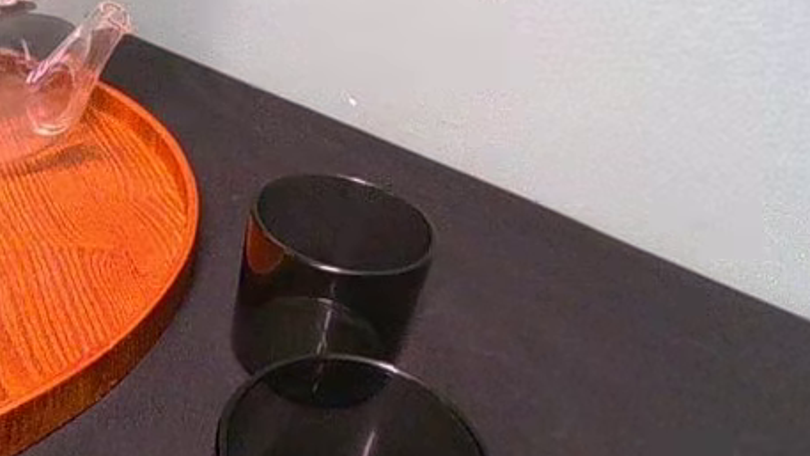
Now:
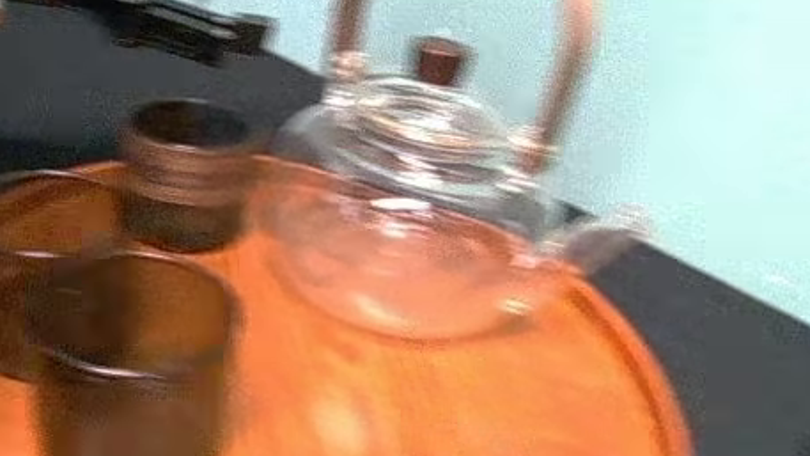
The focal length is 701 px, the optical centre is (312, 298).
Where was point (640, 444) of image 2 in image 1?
[170, 238]
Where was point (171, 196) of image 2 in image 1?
out of view
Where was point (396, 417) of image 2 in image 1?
out of view
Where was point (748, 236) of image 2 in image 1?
[327, 62]
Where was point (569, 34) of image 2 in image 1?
out of view
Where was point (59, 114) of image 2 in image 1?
out of view
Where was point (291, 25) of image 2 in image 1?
out of view
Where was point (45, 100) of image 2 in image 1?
out of view
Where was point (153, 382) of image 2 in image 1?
out of view
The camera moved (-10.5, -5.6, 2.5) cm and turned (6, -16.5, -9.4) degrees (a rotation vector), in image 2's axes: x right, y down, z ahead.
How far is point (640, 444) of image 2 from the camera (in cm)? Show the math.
Match in image 1: (170, 238)
Lens distortion: small
Without the rotation = (170, 238) rotated by (-6, 16.5, 9.4) degrees = (379, 307)
Disparity in x = 379 - 640 = -261 px
Pixels from centre = 379 - 312 = 67 px
Depth = (focal length · move right - pixels from centre · move ahead) / disparity = (701 · (-10.5) - 67 · 2.5) / (-261) = (-7360.5 - 167.5) / (-261) = -7528 / (-261) = 28.8 cm
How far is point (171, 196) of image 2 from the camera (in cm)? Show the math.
Match in image 1: out of view, so can't triangulate
Depth by eye ≈ 34.6 cm
